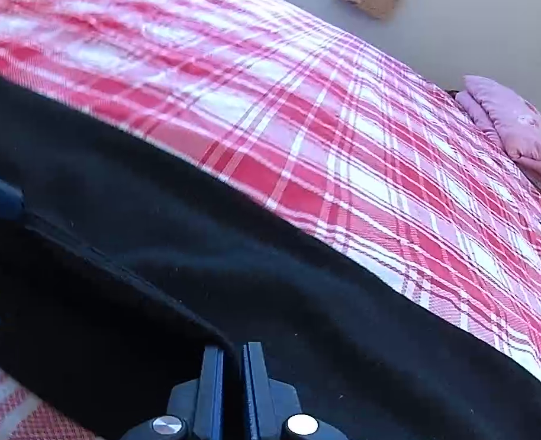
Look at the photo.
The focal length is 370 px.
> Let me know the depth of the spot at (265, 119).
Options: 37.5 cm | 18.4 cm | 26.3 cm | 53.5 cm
37.5 cm
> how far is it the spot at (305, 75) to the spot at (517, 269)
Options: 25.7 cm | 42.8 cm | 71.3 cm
42.8 cm
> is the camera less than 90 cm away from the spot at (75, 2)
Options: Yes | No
Yes
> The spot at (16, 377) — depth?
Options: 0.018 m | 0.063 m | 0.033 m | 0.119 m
0.119 m
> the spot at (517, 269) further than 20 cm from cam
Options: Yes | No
Yes
